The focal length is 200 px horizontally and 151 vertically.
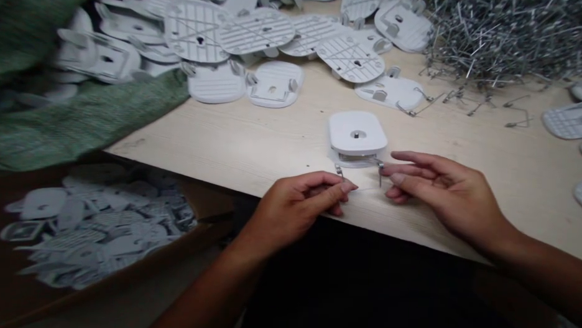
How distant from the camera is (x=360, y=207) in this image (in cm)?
28.2

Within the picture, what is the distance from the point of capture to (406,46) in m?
0.32

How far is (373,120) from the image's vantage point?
276 mm

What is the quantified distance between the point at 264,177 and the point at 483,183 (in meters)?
0.28

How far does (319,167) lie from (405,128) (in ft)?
0.56

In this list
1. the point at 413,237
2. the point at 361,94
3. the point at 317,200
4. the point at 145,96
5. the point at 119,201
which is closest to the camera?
the point at 317,200

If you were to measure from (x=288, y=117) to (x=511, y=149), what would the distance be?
38.8 centimetres

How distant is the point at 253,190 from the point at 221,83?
0.819ft

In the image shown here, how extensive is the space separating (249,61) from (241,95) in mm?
94

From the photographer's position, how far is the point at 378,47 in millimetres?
320

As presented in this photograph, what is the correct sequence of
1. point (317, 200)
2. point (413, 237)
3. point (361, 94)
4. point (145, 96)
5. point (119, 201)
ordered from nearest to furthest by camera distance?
point (317, 200) < point (413, 237) < point (361, 94) < point (145, 96) < point (119, 201)

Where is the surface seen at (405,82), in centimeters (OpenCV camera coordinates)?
(20.2, -19.4, 30.4)

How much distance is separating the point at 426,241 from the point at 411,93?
31.2 cm

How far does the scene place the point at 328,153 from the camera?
31.2 cm

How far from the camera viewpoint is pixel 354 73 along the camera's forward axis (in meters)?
0.31

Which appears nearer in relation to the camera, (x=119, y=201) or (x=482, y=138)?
(x=482, y=138)

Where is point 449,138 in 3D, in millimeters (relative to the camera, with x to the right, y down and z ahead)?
(266, -56, 277)

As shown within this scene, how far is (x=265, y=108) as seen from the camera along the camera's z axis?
350mm

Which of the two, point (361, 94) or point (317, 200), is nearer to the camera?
point (317, 200)

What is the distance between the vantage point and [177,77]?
1.226 ft

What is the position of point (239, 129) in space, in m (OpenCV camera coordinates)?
(-0.078, -0.076, 0.349)

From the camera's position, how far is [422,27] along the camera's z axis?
30.4 cm
